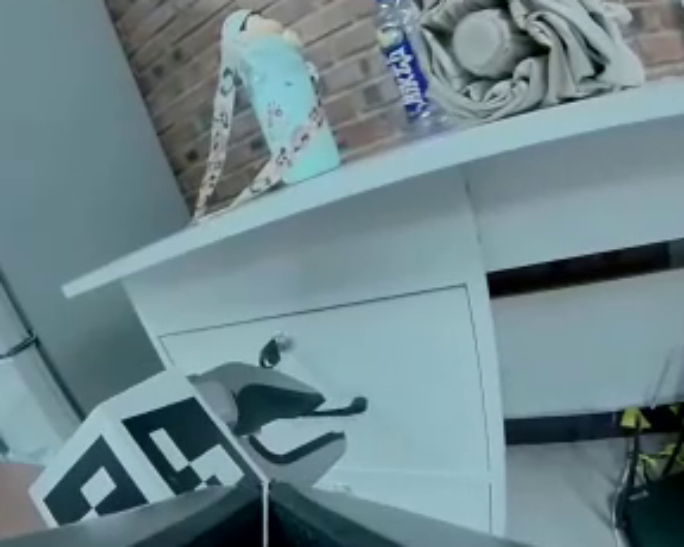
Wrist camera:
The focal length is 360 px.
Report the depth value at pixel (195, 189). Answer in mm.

892 millimetres

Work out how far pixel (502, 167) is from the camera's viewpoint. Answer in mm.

211 millimetres

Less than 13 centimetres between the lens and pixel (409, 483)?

no

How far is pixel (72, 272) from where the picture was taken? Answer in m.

0.518 metres

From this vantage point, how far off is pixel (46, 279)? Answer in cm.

46.7 centimetres

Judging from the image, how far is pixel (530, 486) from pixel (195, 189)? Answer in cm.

110.0 centimetres

